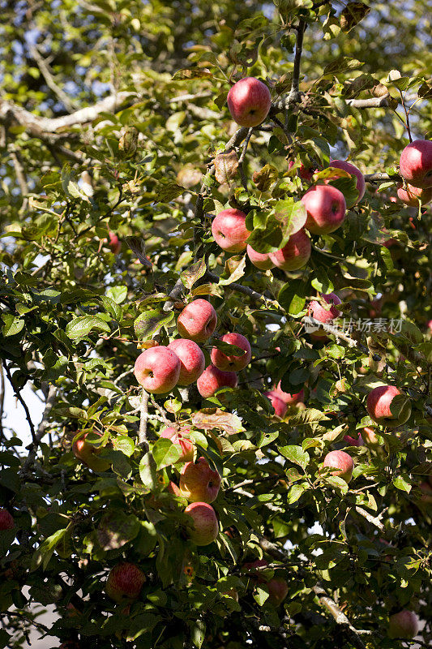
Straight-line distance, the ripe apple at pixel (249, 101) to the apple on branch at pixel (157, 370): 1.4 ft.
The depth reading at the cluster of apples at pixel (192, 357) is 4.1 ft.
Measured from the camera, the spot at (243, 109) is 4.1 ft away.
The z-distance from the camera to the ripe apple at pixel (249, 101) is 4.1 ft.
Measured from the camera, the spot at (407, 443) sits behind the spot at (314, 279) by 1.0 ft.
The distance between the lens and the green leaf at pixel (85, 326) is 4.4 ft.
